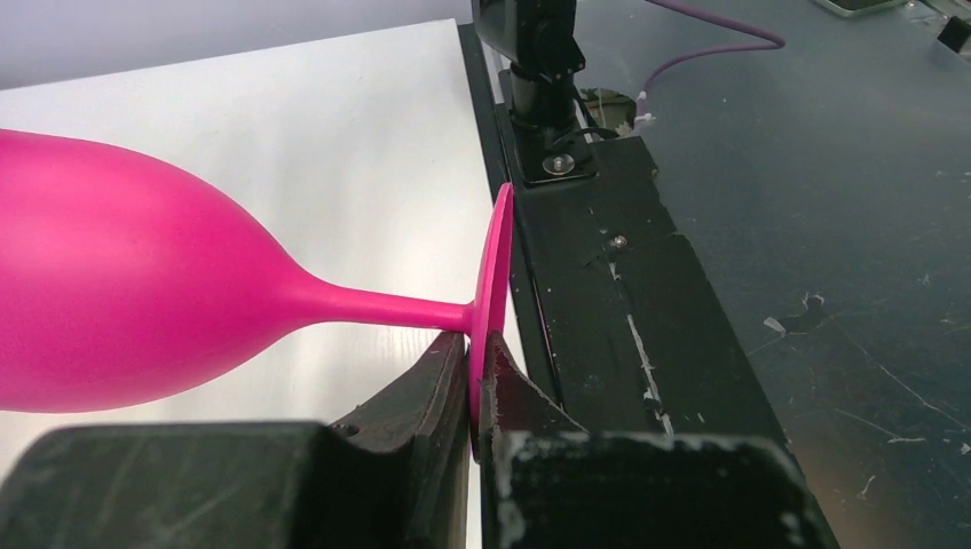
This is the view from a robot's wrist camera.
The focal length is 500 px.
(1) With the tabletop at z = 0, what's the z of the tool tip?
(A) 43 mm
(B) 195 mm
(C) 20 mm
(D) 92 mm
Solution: B
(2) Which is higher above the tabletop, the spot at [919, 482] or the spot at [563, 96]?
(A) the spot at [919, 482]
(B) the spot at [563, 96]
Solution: B
